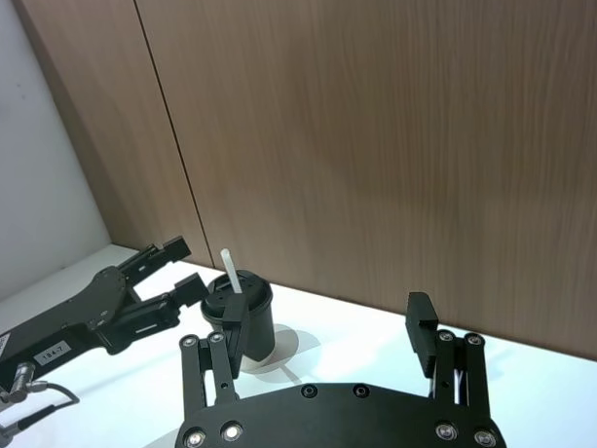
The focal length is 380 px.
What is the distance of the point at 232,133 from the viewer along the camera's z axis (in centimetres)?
55.7

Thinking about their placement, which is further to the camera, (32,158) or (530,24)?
(32,158)

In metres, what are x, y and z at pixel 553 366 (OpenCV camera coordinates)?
(0.280, 0.157, 0.411)

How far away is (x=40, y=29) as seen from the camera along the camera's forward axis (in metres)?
0.698

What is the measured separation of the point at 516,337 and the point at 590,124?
0.846 ft

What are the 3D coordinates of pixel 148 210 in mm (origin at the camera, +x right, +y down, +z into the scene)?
(-306, -27, 785)

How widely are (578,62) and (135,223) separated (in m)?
0.803

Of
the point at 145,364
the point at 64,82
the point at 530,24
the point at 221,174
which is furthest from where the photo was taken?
the point at 64,82

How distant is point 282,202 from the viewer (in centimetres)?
56.4

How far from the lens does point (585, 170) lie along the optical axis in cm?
33.1

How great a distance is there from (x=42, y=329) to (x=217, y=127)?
372 millimetres

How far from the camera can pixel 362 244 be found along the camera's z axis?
51.6 cm

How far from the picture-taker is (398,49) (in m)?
0.375

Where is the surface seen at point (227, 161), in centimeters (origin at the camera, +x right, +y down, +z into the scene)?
(-10.9, -9.6, 58.9)

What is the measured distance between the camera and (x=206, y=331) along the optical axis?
0.574m

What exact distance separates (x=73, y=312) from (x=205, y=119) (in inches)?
14.40

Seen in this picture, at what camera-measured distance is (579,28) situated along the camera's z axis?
0.953ft

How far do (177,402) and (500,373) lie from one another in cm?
37.8

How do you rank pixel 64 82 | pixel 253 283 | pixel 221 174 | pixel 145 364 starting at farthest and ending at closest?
pixel 64 82 → pixel 221 174 → pixel 145 364 → pixel 253 283

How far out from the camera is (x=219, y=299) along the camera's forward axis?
45.9 cm

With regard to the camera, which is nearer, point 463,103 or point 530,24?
point 530,24

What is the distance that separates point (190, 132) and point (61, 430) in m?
0.434

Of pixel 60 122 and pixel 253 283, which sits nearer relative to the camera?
pixel 253 283
